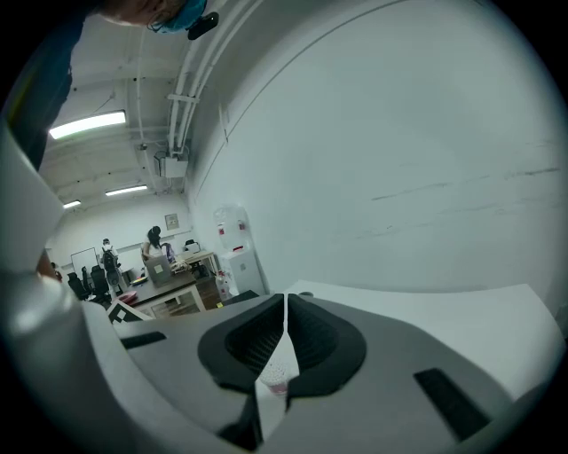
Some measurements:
| the distant desk at pixel 169,288 z distance from camera | 799 millimeters |
| depth of the surface at 354,219 | 599 millimeters |
| est. distance the distant desk at pixel 169,288 to the surface at 244,120 | 1568 millimeters |
